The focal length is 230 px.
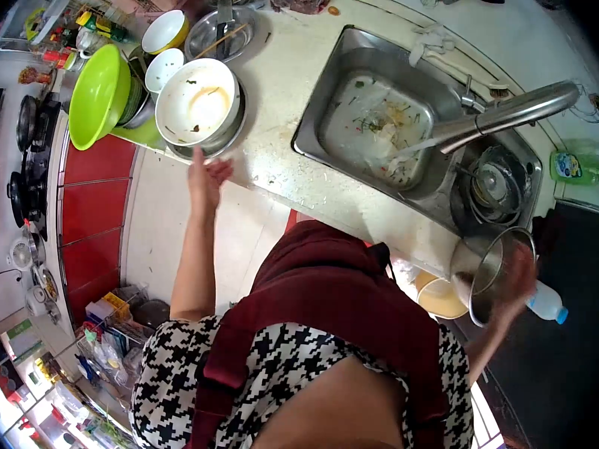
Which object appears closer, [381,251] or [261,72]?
[381,251]

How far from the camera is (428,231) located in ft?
1.533

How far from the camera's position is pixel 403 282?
1.069 meters

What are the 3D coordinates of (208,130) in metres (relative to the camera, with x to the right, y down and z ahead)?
(-0.207, -0.219, 0.467)

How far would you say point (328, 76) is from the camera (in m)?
0.467

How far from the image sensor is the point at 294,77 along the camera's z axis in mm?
432

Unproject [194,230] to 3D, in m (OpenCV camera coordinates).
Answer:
(-0.173, 0.010, 0.350)

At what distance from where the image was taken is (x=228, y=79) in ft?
1.416

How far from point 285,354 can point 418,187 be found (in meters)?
0.623

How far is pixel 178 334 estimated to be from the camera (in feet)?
0.603

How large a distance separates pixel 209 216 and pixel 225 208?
3.271ft

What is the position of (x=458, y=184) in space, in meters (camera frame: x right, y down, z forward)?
(0.445, -0.113, 0.520)

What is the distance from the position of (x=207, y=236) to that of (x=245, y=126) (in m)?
0.260

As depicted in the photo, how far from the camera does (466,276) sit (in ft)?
1.296

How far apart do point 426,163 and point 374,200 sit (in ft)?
0.989

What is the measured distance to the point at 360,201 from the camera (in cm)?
47.9

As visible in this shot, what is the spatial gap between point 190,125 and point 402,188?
586 mm

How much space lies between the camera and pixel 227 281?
1572 millimetres

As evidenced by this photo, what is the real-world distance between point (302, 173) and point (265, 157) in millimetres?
89
